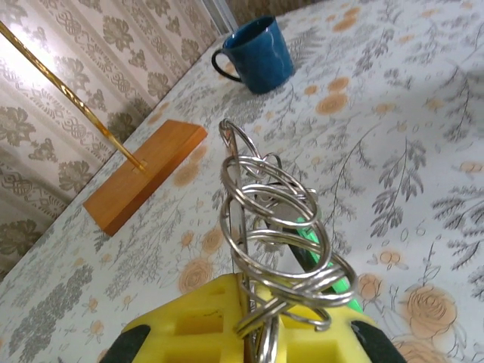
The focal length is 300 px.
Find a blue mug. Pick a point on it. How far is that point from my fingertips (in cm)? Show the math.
Where the fingertips would meet: pixel (250, 289), depth ≈ 9.4 cm
Blue mug: pixel (255, 49), depth ≈ 41.3 cm
Ahead = object depth − fingertip depth = 41.3 − 9.4 = 31.9 cm
Right of the fingertips ≈ 1.4 cm
Down from the fingertips ≈ -22.1 cm
Distance = √(ahead² + right² + down²) = √(31.9² + 1.4² + (-22.1)²) = 38.8 cm
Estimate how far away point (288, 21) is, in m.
0.631
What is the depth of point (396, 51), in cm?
37.5
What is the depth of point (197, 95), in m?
0.602
